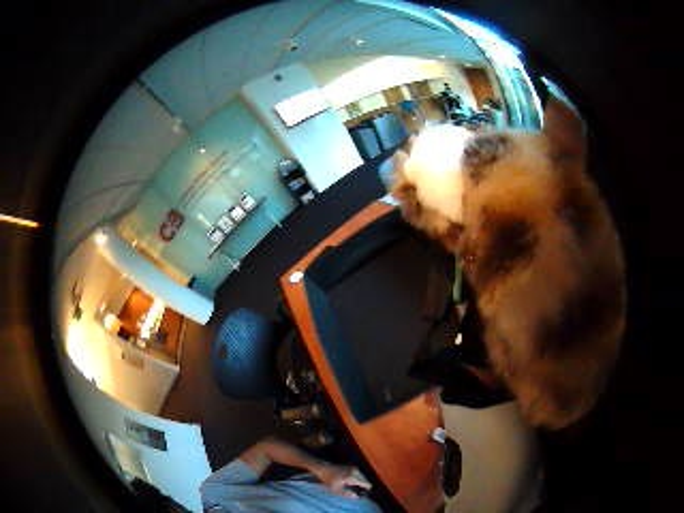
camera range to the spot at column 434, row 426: 0.244m
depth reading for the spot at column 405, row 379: 0.310m
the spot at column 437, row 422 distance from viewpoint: 0.247m
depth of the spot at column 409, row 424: 0.271m
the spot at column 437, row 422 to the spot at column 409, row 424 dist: 0.060m
